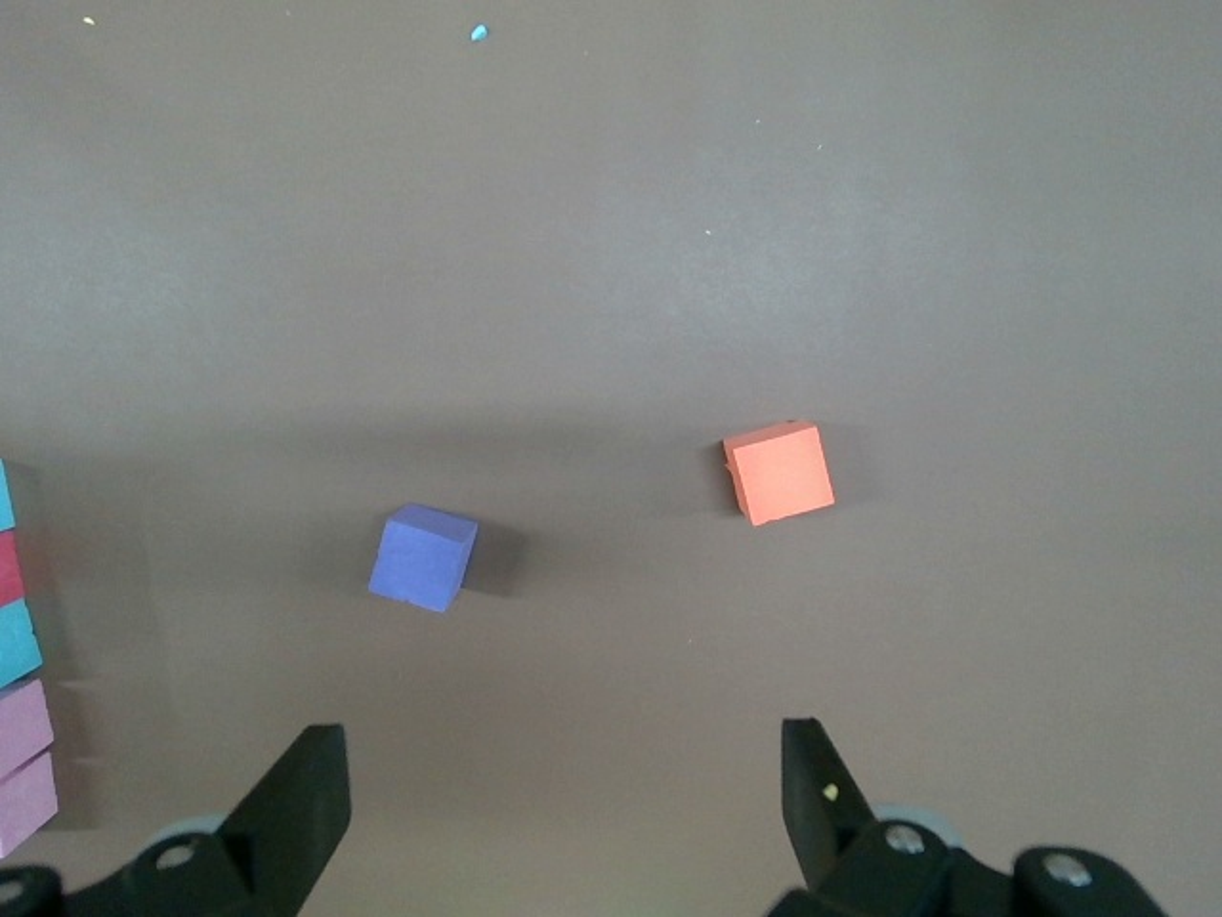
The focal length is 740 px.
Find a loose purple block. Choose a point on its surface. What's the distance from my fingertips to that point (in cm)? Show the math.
Where the fingertips would meet: pixel (566, 730), depth: about 16.4 cm
Loose purple block: pixel (422, 556), depth: about 54.8 cm
Ahead = object depth - fingertip depth = 54.8 - 16.4 = 38.4 cm
Right of the fingertips: about -13.2 cm
Down from the fingertips: about 1.1 cm
Distance = sqrt(ahead^2 + right^2 + down^2) = sqrt(38.4^2 + (-13.2)^2 + 1.1^2) = 40.6 cm
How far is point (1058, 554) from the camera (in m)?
0.593
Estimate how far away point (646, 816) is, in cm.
64.1
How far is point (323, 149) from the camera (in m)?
0.557
